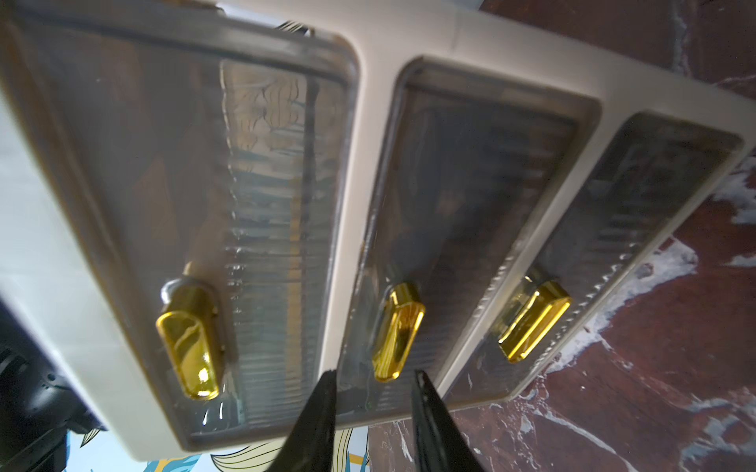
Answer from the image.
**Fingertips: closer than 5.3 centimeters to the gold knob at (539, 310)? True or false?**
False.

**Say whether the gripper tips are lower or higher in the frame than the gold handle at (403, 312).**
Lower.

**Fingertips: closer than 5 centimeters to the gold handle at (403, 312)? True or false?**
True.

